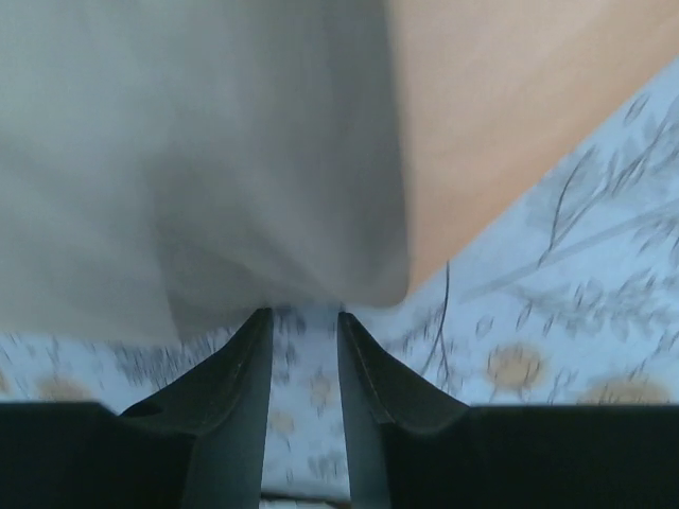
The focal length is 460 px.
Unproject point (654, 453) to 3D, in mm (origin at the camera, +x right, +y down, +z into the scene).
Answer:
(22, 14, 33)

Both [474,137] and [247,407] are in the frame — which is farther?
[474,137]

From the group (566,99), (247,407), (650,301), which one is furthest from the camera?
(650,301)

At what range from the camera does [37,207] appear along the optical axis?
5.61 inches

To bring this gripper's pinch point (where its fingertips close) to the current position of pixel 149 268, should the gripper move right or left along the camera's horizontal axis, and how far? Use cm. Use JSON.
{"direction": "left", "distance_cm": 5.4}

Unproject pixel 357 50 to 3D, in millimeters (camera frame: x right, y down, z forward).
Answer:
(4, -48, 107)

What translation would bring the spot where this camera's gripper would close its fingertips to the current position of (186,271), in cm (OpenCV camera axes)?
(-4.0, -1.4, 0.0)

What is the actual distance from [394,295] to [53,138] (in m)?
0.112

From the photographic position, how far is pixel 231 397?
7.7 centimetres

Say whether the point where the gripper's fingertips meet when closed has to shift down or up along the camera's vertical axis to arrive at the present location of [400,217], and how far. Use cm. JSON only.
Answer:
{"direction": "up", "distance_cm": 3.0}

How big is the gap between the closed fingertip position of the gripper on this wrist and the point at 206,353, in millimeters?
48

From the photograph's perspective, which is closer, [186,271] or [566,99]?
[566,99]

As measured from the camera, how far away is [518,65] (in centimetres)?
10.5

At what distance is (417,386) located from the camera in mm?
86

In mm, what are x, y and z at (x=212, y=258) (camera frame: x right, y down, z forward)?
(-41, 1, 145)

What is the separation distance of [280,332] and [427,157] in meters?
0.078

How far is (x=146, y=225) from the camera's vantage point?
0.141m

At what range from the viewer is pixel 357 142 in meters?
0.119

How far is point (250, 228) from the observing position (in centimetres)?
13.7

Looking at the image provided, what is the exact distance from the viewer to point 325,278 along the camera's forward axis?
0.469 feet

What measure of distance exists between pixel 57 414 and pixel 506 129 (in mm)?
109

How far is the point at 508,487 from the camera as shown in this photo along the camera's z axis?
31 mm

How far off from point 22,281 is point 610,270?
19.5 cm

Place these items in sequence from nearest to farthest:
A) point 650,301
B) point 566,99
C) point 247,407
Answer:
point 247,407, point 566,99, point 650,301

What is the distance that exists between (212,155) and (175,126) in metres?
0.012

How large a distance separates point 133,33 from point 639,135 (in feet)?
0.408

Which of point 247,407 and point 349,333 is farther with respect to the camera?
point 349,333
